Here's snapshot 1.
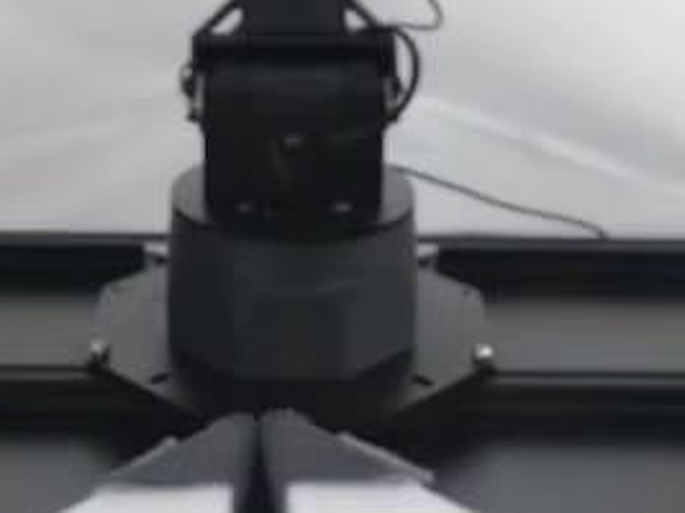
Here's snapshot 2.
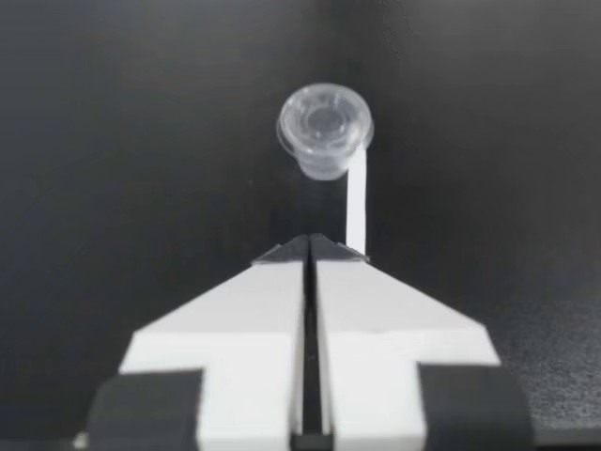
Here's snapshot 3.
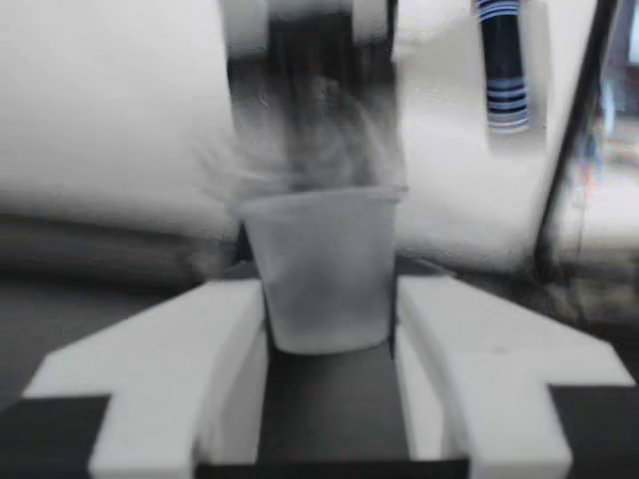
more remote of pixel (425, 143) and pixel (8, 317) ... pixel (425, 143)
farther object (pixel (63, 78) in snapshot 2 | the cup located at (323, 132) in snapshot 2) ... pixel (63, 78) in snapshot 2
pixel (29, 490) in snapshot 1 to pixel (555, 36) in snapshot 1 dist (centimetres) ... 43.6
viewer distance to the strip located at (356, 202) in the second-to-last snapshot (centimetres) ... 29.9
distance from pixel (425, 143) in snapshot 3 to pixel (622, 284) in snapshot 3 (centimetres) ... 30.1
